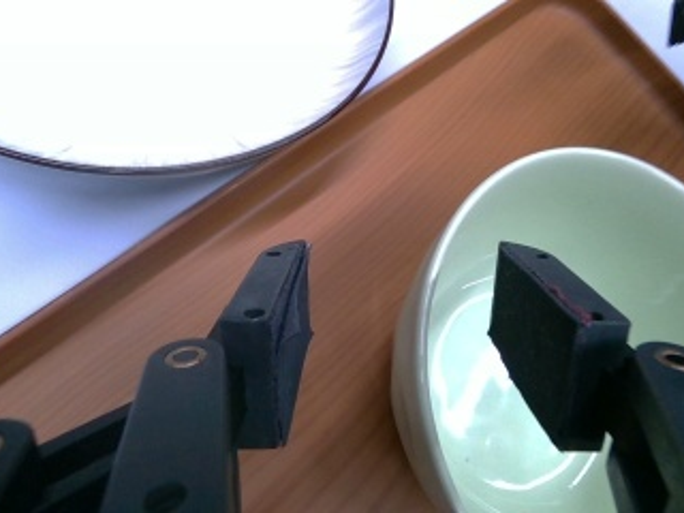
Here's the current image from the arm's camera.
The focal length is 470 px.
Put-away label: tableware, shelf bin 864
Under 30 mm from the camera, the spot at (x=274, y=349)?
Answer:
No.
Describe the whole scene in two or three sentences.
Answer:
A pale green bowl rests on a brown, wood-grained tray, with a white, dark-rimmed plate at the upper left. Two dark gripper fingers reach in from the bottom and right, one of them over the bowl's interior. The surface around the tray is pale.
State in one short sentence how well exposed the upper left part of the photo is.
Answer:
It is overexposed, with the surface there washed out to nearly pure white.
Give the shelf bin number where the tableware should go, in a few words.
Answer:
Shelf bin 864
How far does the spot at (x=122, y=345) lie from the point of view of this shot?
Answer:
The camera is 164 mm from the spot at (x=122, y=345).
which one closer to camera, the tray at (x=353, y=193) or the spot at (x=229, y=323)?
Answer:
The spot at (x=229, y=323), by the look of it.
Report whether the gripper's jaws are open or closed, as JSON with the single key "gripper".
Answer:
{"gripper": "open"}
